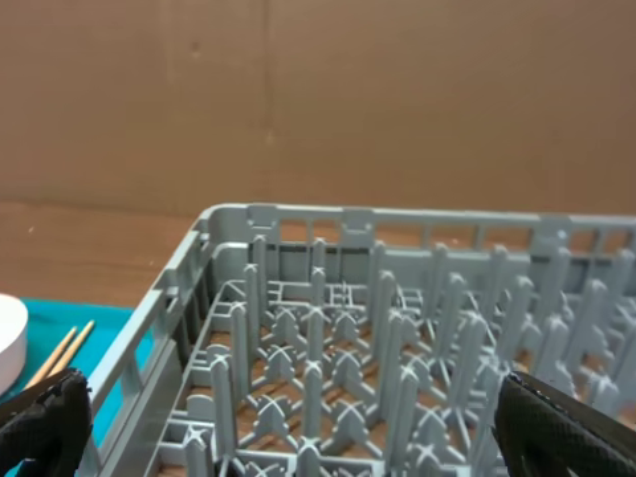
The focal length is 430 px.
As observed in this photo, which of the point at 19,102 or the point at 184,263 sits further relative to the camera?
the point at 19,102

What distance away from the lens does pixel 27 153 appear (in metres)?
0.655

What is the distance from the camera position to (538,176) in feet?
1.914

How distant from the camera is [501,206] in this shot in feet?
1.981

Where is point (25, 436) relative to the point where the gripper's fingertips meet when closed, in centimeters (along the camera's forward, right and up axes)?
(-2.4, -4.4, 0.0)

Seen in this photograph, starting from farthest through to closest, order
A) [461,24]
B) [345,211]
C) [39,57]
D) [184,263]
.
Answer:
[39,57] > [461,24] > [345,211] > [184,263]

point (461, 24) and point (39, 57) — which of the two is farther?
point (39, 57)

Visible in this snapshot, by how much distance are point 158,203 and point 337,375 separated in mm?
452

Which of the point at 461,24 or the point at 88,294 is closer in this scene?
the point at 88,294

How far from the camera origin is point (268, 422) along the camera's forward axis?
290mm

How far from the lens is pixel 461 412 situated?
1.033 feet

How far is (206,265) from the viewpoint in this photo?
400mm

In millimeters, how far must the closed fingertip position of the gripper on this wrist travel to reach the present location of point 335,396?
255

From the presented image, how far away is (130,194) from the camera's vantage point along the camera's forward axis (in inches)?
26.07

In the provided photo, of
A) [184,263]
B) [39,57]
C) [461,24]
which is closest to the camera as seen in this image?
[184,263]

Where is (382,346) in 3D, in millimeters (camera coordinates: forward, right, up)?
(373, 54, -93)

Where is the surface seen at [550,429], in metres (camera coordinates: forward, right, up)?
(0.079, 0.041, -0.034)

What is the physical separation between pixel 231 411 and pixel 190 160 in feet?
1.502

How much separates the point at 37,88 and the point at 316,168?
43.2 cm

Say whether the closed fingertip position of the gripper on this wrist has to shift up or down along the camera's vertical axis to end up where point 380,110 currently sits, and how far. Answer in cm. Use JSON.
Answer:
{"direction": "up", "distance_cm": 20.2}

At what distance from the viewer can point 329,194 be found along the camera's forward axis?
624 millimetres

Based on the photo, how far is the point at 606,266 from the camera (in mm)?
446

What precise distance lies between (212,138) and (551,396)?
590mm

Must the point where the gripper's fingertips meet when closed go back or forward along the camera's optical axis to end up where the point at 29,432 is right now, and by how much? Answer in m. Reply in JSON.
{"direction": "back", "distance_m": 0.023}

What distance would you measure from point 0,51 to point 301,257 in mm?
551

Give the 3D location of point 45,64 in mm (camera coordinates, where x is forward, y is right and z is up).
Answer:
(592, -394, 252)

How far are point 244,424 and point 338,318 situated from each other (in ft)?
0.423
